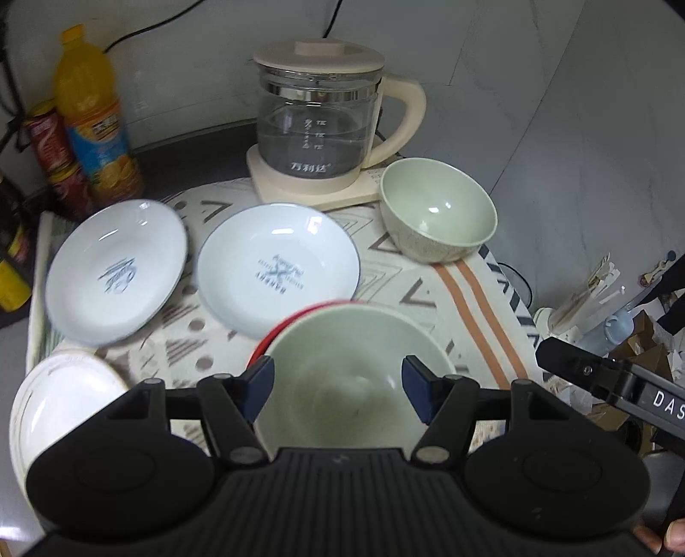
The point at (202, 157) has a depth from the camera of 422 millimeters.
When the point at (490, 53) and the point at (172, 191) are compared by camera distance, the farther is the point at (490, 53).
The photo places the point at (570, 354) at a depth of 132 millimeters.
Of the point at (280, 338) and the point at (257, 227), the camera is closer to the point at (280, 338).
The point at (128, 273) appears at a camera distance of 323 millimeters.
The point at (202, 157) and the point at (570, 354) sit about 494 millimeters from each other.
